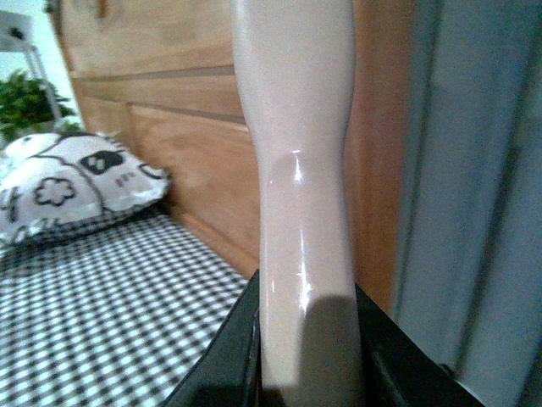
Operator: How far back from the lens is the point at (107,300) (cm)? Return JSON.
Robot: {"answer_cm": 52.2}
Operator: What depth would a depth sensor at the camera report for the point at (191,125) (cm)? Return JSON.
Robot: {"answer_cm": 59.5}
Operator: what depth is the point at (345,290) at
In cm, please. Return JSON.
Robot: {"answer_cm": 7.5}
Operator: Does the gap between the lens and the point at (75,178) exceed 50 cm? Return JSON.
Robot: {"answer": true}
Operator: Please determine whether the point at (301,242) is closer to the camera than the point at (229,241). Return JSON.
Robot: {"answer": true}
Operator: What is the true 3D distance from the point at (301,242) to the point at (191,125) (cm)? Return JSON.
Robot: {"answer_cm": 55.9}
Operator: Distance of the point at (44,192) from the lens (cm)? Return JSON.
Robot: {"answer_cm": 65.8}
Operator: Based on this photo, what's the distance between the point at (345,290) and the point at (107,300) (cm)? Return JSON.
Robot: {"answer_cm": 53.9}
